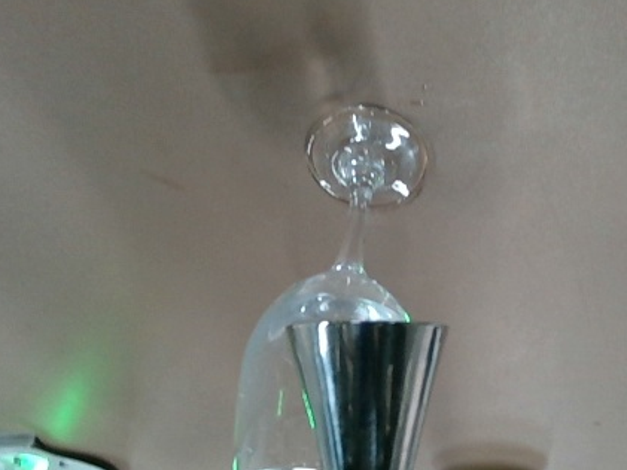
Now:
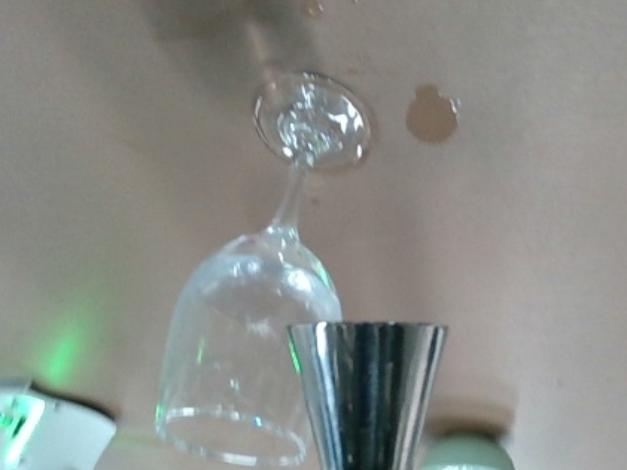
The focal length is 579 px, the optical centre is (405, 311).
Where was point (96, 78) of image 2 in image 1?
[141, 114]
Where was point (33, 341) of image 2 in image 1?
[42, 394]
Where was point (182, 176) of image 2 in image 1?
[222, 216]
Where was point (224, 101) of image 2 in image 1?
[275, 137]
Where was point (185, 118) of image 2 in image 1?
[232, 155]
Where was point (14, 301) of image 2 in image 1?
[26, 352]
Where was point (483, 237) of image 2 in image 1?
[534, 273]
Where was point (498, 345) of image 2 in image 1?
[537, 387]
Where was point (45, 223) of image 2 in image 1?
[69, 269]
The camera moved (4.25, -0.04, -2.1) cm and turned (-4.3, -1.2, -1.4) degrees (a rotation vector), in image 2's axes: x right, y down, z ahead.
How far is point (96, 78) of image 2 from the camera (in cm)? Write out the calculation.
In image 1: (141, 114)
Lens distortion: small
Without the rotation = (141, 114) rotated by (4.3, 1.2, 1.4) degrees = (154, 60)
Disparity in x = 154 - 96 = 58 px
Pixels from centre = 154 - 405 = -251 px
Depth = (focal length * move right - pixels from centre * move ahead) / disparity = (579 * 4.25 - (-251) * (-2.1)) / 58 = (2460.75 - 527.1) / 58 = 1933.65 / 58 = 33.3 cm
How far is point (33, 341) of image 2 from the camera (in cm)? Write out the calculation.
In image 1: (42, 394)
Lens distortion: small
Without the rotation = (42, 394) rotated by (4.3, 1.2, 1.4) degrees = (60, 341)
Disparity in x = 60 - 33 = 27 px
Pixels from centre = 60 - 405 = -345 px
Depth = (focal length * move right - pixels from centre * move ahead) / disparity = (579 * 4.25 - (-345) * (-2.1)) / 27 = (2460.75 - 724.5) / 27 = 1736.25 / 27 = 64.3 cm
